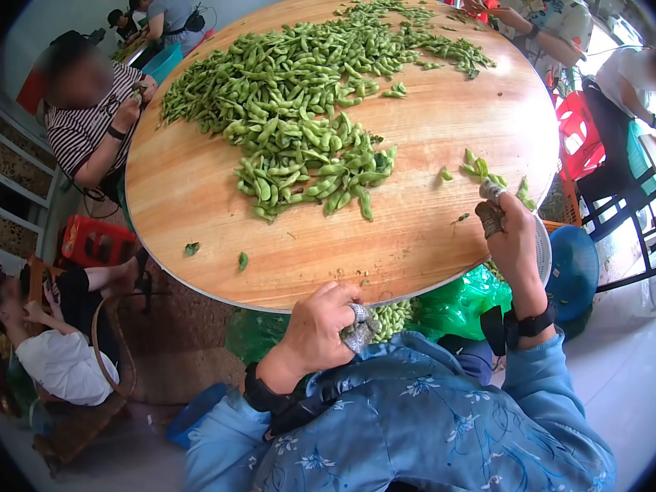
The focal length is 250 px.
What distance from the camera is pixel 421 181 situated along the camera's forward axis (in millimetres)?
341

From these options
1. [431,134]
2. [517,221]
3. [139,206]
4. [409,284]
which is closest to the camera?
[517,221]

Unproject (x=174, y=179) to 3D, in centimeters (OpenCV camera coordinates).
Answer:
(-32.3, -13.9, 44.8)

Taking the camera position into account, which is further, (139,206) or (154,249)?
(139,206)

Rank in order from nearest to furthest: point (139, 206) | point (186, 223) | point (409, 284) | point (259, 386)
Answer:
point (259, 386) < point (409, 284) < point (186, 223) < point (139, 206)

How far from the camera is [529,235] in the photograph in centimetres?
21.0

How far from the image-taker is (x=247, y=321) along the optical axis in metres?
0.543

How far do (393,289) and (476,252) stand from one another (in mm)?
127

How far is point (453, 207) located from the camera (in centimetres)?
32.2

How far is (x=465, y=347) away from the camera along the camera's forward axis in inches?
16.97

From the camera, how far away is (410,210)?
1.088 ft

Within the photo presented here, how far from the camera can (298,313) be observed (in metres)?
0.272

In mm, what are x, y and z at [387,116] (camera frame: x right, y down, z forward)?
(102, -221, 383)

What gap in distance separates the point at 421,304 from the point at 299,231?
325mm

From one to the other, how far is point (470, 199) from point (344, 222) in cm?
19.0

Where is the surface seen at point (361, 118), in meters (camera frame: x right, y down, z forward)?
(0.057, -0.219, 0.391)

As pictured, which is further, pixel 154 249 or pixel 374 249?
pixel 154 249

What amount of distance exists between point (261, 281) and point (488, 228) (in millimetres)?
302

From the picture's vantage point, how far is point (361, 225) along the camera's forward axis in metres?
0.340

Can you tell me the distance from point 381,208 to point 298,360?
8.78 inches

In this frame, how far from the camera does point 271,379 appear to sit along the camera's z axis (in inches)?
9.76

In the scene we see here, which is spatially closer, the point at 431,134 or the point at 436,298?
the point at 431,134

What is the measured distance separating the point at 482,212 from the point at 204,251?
405mm
